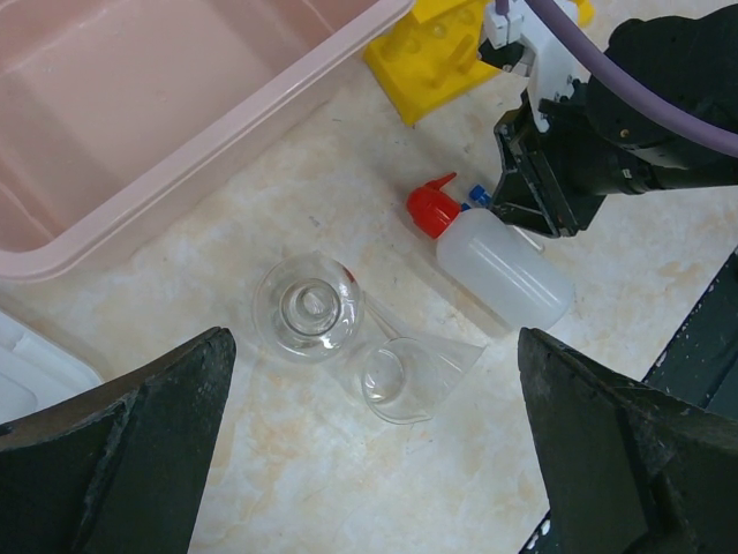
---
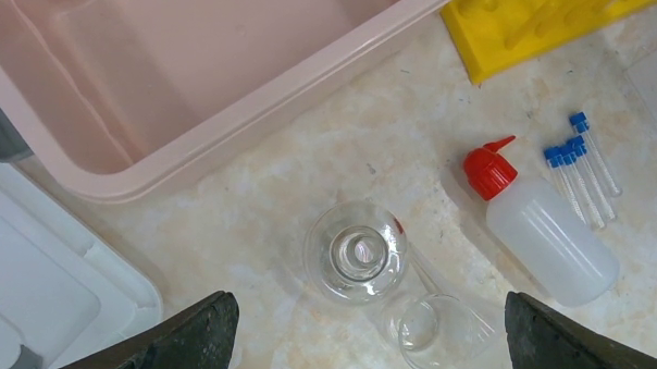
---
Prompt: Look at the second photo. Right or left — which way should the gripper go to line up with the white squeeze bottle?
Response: right

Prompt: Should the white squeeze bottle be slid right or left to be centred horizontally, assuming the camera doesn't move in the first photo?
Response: left

